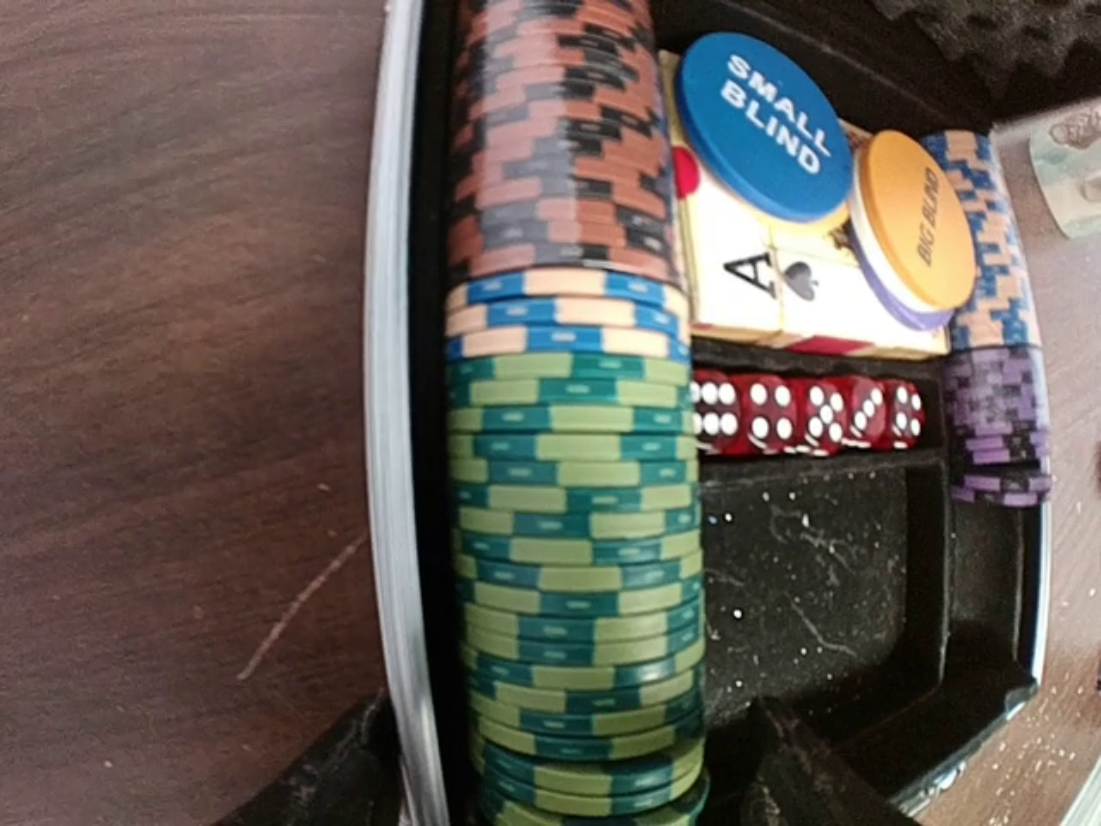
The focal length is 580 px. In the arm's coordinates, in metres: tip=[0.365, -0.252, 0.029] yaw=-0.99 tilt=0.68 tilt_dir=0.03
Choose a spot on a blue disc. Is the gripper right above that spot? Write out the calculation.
Blue disc: at (762, 124)
Spot straight below the gripper: (571, 730)
Gap right in the picture ≈ 0.034 m
Gap up in the picture ≈ 0.117 m
Picture right, in the arm's axes = (cos(yaw), sin(yaw)) = (cos(-0.99), sin(-0.99)) = (0.549, -0.836)
Picture up, in the arm's axes = (-sin(yaw), cos(yaw)) = (0.836, 0.549)
Move = gap right × picture right + gap up × picture up = 0.034 × (0.549, -0.836) + 0.117 × (0.836, 0.549) = (0.116, 0.036) m
Goal = tip + move = (0.365, -0.252) + (0.116, 0.036) = (0.481, -0.216) m
Distance to move = √(0.116² + 0.036²) = 0.121 m
Lined up (within 0.02 m)? 0.121 ≥ 0.02, so no
